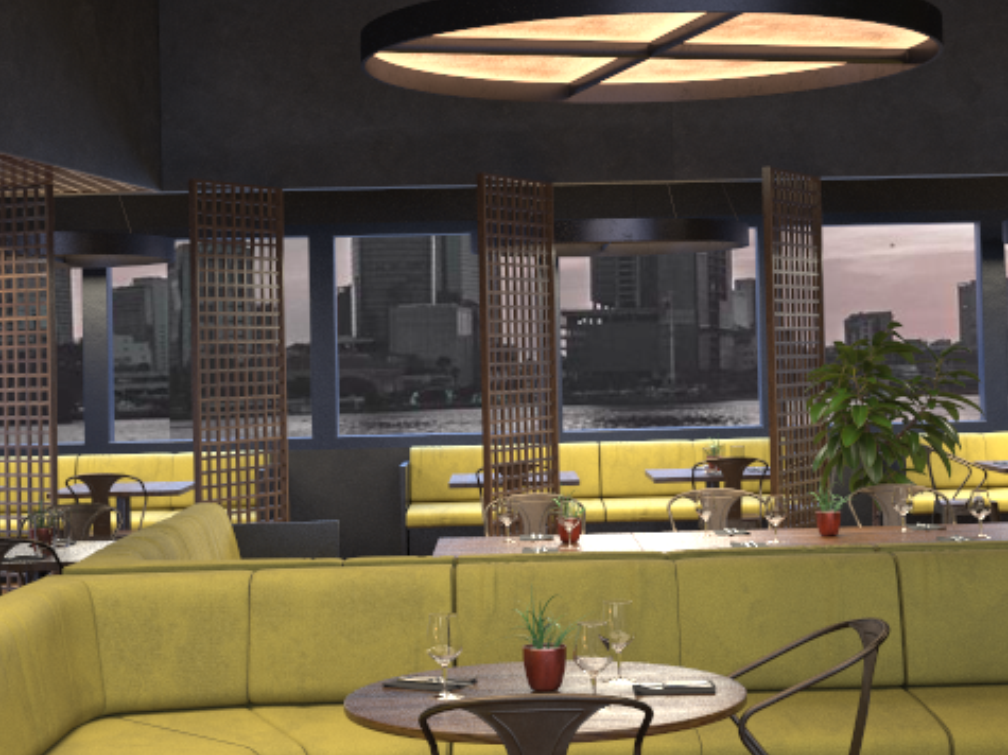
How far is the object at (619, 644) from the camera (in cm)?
488.6
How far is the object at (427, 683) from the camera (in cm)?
488.8
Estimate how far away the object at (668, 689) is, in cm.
475.0
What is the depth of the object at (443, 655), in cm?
471.9
